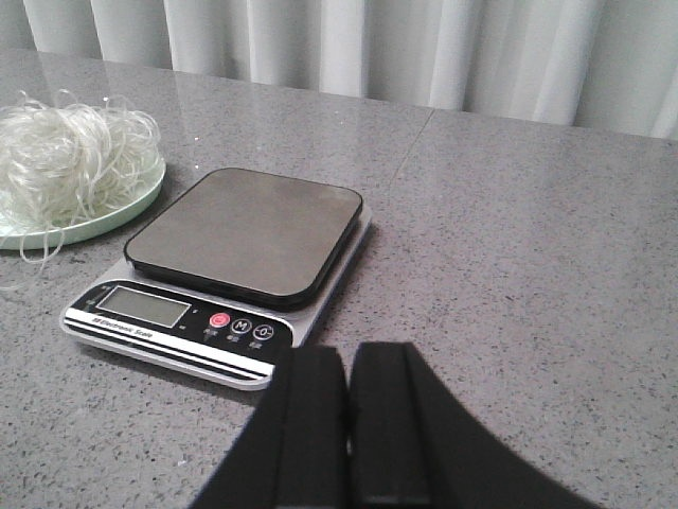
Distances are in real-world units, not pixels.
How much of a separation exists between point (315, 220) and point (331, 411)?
30.0 cm

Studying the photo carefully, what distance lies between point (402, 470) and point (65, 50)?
3.161 feet

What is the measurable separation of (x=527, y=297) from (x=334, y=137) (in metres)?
0.309

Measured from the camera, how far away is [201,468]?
0.259 meters

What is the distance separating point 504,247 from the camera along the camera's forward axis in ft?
1.386

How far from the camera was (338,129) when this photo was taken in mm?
616

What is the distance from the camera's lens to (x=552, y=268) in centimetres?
40.1

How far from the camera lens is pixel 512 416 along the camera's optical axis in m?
0.288

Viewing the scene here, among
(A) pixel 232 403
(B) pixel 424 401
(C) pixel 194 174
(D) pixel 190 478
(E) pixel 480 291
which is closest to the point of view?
(B) pixel 424 401

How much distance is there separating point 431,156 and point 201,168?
24.1 cm

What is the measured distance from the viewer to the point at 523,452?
0.889 ft

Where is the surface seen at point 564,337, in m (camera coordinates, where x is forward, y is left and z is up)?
(0.339, -0.147, -0.062)

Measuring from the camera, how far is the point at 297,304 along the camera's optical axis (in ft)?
1.072

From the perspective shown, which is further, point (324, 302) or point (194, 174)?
point (194, 174)

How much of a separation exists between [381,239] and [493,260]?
3.50 inches

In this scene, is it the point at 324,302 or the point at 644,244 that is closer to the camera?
the point at 324,302

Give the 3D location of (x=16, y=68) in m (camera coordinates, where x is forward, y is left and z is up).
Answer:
(0.777, 0.472, 0.256)

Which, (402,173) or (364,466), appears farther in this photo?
(402,173)

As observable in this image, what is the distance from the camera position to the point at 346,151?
22.41 inches

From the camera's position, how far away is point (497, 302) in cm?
36.7

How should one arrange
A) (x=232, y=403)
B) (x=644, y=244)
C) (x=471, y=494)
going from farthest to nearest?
(x=644, y=244) > (x=232, y=403) > (x=471, y=494)

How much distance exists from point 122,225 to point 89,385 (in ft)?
0.563

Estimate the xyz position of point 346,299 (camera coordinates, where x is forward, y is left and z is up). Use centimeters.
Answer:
(36.5, -0.8, -4.0)
